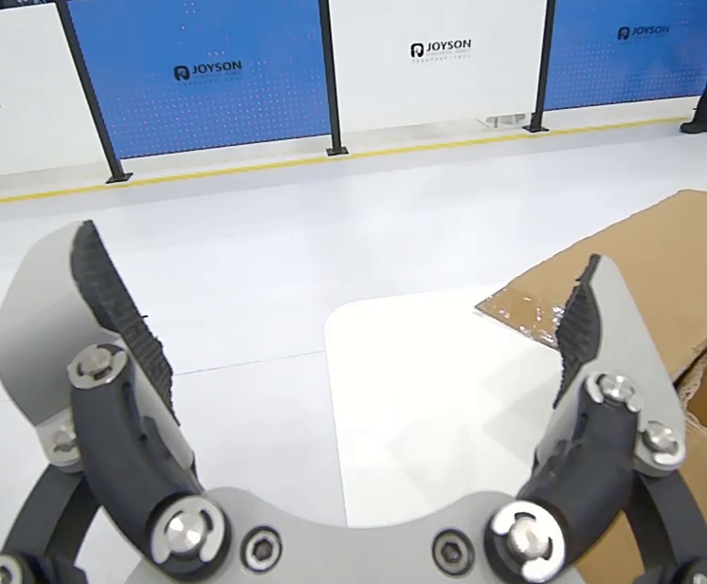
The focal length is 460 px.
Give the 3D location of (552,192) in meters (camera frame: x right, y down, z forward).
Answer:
(1.003, -0.494, 2.224)

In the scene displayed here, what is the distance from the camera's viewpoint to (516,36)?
8.655ft

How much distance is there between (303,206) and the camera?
226.4 cm

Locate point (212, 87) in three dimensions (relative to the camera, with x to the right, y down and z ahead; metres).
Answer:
(-0.836, -1.202, 2.540)

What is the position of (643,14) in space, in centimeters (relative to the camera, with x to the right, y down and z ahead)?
(189.5, -179.1, 267.6)

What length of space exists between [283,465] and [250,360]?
389 mm

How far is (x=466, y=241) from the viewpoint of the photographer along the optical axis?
1920 mm

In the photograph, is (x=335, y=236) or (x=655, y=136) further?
(x=655, y=136)

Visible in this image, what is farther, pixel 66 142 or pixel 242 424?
pixel 66 142

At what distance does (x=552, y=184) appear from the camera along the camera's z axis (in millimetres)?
2311

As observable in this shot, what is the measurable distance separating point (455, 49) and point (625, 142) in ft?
4.003

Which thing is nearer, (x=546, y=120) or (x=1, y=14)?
(x=1, y=14)

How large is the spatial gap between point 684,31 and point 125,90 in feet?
11.950

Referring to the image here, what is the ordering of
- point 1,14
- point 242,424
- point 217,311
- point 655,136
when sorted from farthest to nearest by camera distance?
point 655,136, point 1,14, point 217,311, point 242,424

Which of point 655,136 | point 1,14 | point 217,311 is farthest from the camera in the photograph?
point 655,136

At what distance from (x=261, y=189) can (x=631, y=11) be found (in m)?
2.627

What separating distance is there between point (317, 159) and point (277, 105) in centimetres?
40.8

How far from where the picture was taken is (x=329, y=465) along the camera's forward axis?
117.9cm

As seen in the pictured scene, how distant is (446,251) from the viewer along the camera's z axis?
1871 millimetres

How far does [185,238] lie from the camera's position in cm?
209.6

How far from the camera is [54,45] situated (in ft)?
7.531

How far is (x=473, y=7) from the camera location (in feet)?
8.214

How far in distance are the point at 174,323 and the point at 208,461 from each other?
587 mm
